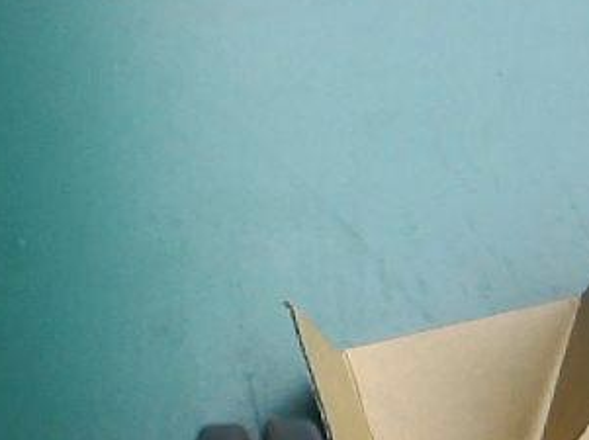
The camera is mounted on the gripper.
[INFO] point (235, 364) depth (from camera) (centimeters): 38.1
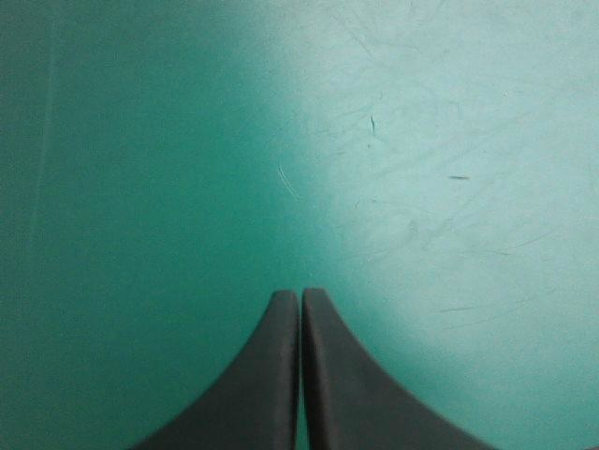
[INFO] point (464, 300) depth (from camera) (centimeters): 21.3
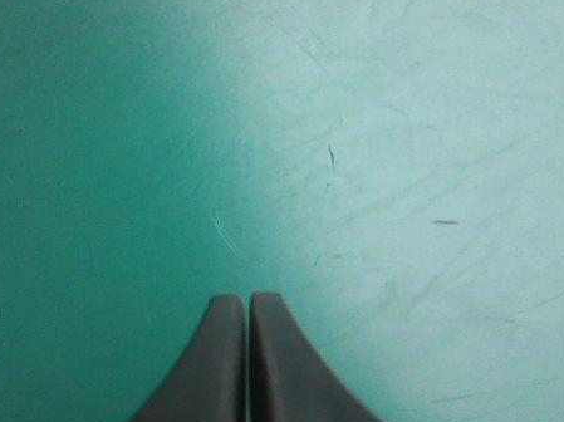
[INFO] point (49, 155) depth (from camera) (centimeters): 26.1
